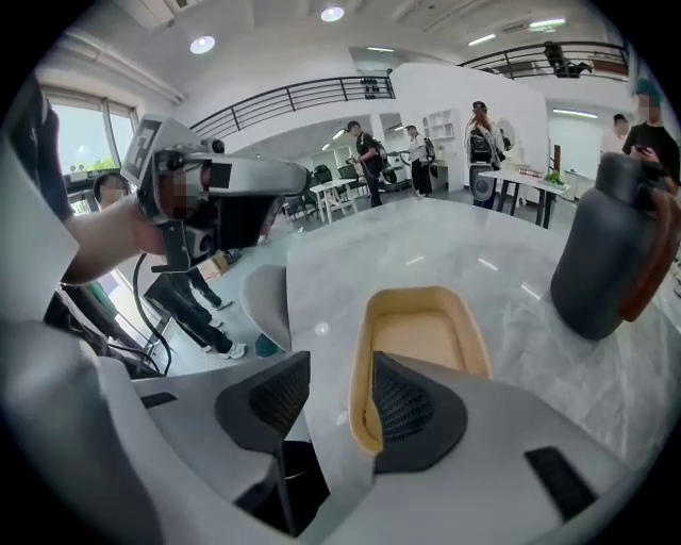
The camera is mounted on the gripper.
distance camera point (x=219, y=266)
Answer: 2563 mm
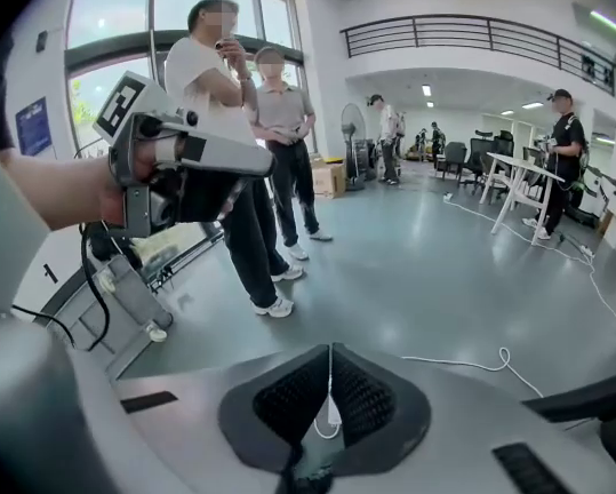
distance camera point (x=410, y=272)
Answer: 1051 mm
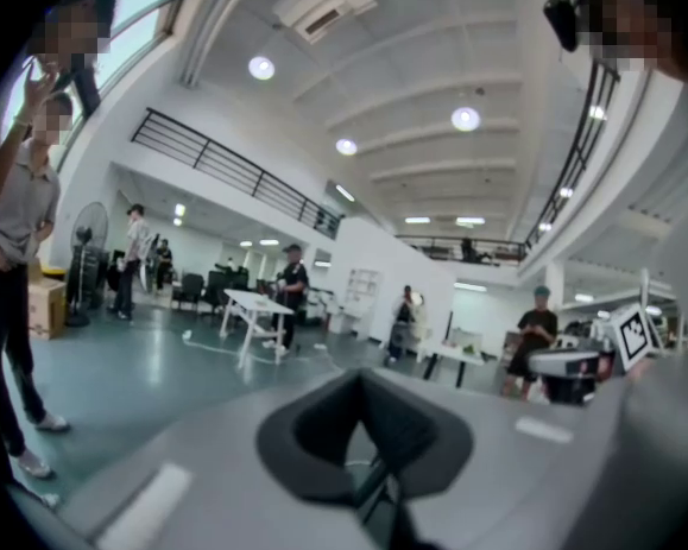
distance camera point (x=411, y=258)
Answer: 4280 mm
